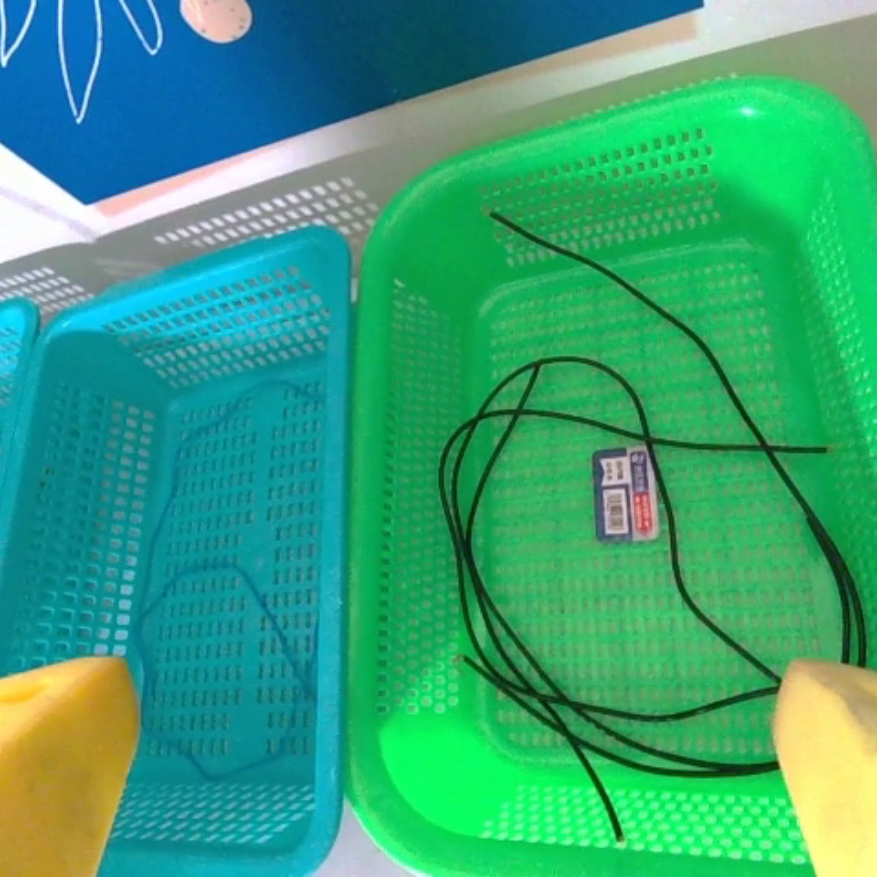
Operator: Robot self-check: advance 7 inches in gripper direction; still short of the small printed label?
Options: No | Yes
Robot: Yes
Operator: How far do the fingertips need to slide left or right to match up with the green basket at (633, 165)?
Options: right 3.9 inches | left 3.9 inches
Robot: right 3.9 inches
Operator: What is the forward (approach-axis) distance from the jaw tips to the green basket?
Options: 14.0 inches | 20.1 inches | 9.8 inches
Robot: 14.0 inches
Operator: In the tool frame, what's the up-or-down component of the offset to the green basket from the tool axis?
Options: down 1.1 inches | up 1.1 inches
Robot: up 1.1 inches
Operator: Left or right of the claw is the small printed label?
Options: left | right
Robot: right
